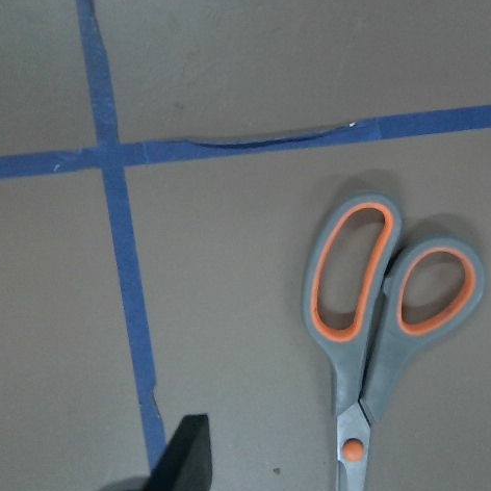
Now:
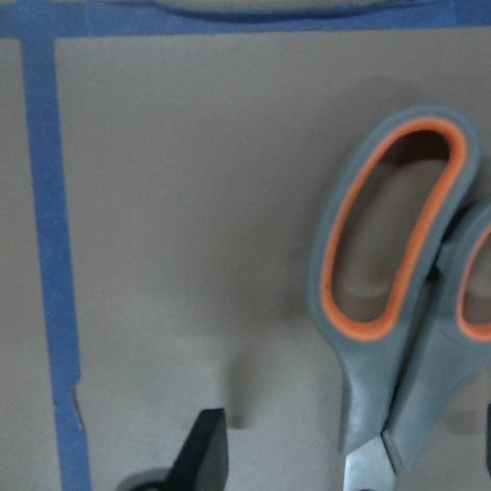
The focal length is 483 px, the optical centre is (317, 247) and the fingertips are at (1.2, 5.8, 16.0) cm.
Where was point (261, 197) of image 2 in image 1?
[267, 255]
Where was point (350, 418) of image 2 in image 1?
[337, 392]
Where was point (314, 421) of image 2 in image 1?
[314, 397]
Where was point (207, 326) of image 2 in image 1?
[238, 342]
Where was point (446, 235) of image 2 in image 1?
[386, 272]
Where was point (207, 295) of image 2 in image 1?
[236, 322]
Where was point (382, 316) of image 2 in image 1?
[352, 325]
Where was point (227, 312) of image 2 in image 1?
[250, 332]
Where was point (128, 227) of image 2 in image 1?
[181, 283]
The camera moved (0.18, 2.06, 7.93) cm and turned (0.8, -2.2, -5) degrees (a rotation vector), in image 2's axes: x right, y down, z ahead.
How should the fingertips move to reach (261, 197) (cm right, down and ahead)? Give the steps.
In image 1: (267, 255)
Lens distortion: small
Corrected for the turn = (267, 255) rotated by (-0.8, 2.2, 5) degrees = (285, 258)
Parallax in y = 258 - 197 = 61 px
Pixels from centre = 258 - 247 = 11 px
Depth = (focal length * move down - pixels from centre * move ahead) / parallax = (483 * 2.06 - 11 * 7.93) / 61 = (994.98 - 87.23) / 61 = 907.75 / 61 = 14.9 cm
Right of the camera = (x - centre x) * depth / focal length = (261 - 317) * 14.9 / 483 = -1.7 cm
Down from the camera = (y - centre y) * depth / focal length = (197 - 247) * 14.9 / 483 = -1.5 cm
From the fingertips = (right, down, depth) - fingertips = (-1.7, -1.5, 14.9) - (1.2, 5.8, 16.0) = (-2.9, -7.3, -1.1) cm
Would closing now pinch that exact spot? no
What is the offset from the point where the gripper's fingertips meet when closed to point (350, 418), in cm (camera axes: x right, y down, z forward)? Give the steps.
In image 1: (337, 392)
Lens distortion: small
Corrected for the turn = (337, 392) rotated by (-0.8, 2.2, 5) degrees = (343, 402)
Parallax in y = 402 - 418 = -16 px
Pixels from centre = 402 - 247 = 155 px
Depth = (focal length * move down - pixels from centre * move ahead) / parallax = (483 * 2.06 - 155 * 7.93) / (-16) = (994.98 - 1229.15) / (-16) = -234.17 / (-16) = 14.6 cm
Right of the camera = (x - centre x) * depth / focal length = (350 - 317) * 14.6 / 483 = 1.0 cm
Down from the camera = (y - centre y) * depth / focal length = (418 - 247) * 14.6 / 483 = 5.2 cm
From the fingertips = (right, down, depth) - fingertips = (1.0, 5.2, 14.6) - (1.2, 5.8, 16.0) = (-0.2, -0.6, -1.4) cm
Would closing now pinch that exact spot? yes
